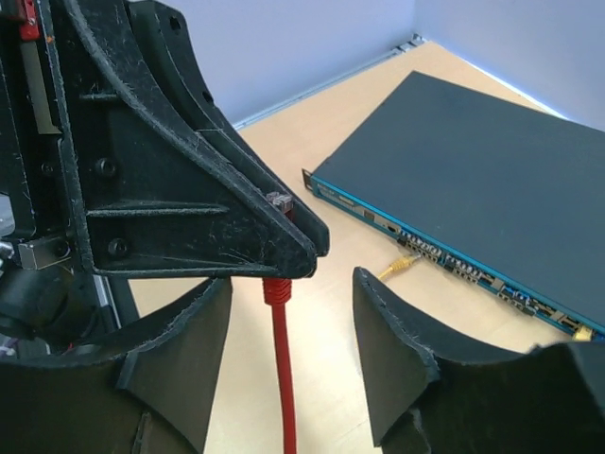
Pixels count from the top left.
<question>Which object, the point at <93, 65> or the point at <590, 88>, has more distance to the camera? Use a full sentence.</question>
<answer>Checking the point at <93, 65> against the point at <590, 88>, the farther from the camera turns out to be the point at <590, 88>.</answer>
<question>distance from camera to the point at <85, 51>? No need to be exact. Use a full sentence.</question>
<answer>The z-distance from the camera to the point at <85, 51> is 0.12 meters.</answer>
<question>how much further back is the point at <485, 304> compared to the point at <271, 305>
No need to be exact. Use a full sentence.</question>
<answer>Measured from the camera, the point at <485, 304> sits behind the point at <271, 305> by 0.29 meters.</answer>
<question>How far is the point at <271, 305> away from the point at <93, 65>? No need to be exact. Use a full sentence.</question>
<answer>The distance of the point at <271, 305> from the point at <93, 65> is about 0.11 meters.</answer>
